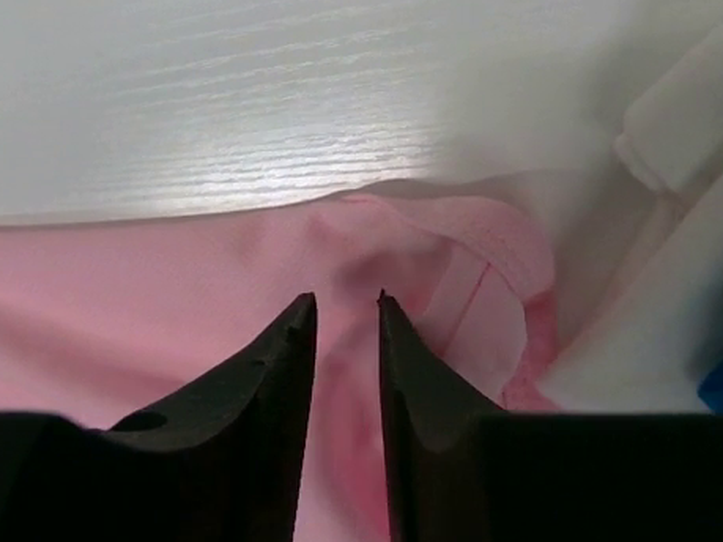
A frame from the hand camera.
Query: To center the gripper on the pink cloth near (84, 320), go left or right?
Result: That's left.
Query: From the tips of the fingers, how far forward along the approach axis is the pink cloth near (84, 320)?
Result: Roughly 13 millimetres ahead of the tips.
